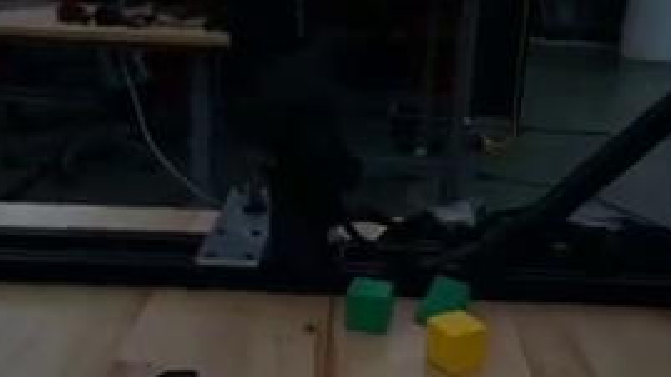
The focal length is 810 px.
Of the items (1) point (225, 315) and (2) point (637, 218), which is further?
(2) point (637, 218)

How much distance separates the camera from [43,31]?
264.5 cm

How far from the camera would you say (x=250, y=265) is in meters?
0.646

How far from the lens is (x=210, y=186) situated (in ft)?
10.266

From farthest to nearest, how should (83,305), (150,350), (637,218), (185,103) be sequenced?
(185,103) > (637,218) > (83,305) > (150,350)

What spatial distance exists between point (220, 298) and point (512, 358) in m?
0.231

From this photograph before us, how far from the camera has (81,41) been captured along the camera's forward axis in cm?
263.7

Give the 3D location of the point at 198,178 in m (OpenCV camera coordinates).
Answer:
(-0.512, -0.030, 3.116)

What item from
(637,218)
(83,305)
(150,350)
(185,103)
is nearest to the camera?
(150,350)

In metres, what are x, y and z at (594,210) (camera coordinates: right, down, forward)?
(0.240, 0.021, 0.733)

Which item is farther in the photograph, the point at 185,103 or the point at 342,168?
the point at 185,103

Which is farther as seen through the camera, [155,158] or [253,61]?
[155,158]

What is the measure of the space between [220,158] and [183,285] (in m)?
2.498

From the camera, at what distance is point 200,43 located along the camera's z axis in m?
2.612

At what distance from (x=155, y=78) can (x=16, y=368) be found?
290.2 centimetres

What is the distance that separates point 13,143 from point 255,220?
3.346m

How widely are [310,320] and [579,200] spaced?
22.9 cm

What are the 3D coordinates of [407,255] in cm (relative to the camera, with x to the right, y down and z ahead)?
(6.0, 5.6, 66.2)

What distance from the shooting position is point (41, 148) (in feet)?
12.203

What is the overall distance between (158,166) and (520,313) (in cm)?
299.9

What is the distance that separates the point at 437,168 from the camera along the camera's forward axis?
11.195ft

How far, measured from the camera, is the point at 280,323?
1.964 ft

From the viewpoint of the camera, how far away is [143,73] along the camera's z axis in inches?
132.15
